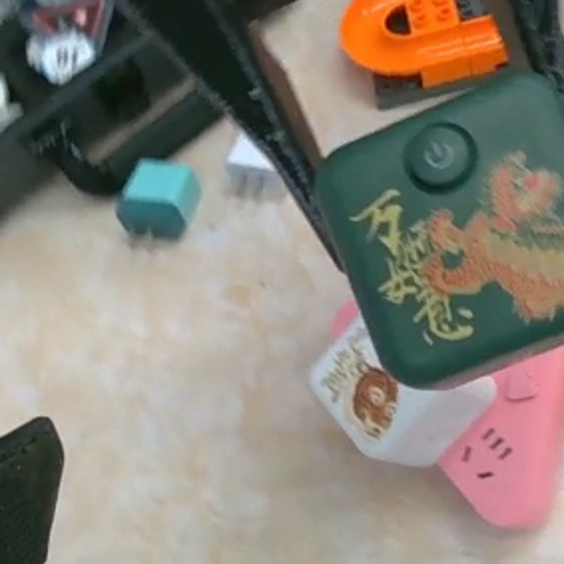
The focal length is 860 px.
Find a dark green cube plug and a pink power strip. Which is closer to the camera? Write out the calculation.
Dark green cube plug: at (467, 208), depth ~ 18.2 cm
Pink power strip: at (501, 463), depth ~ 40.4 cm
Depths: 18.2 < 40.4
Closer to the camera: dark green cube plug
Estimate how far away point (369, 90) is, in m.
0.592
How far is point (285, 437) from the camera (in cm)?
47.8
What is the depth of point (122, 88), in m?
0.585
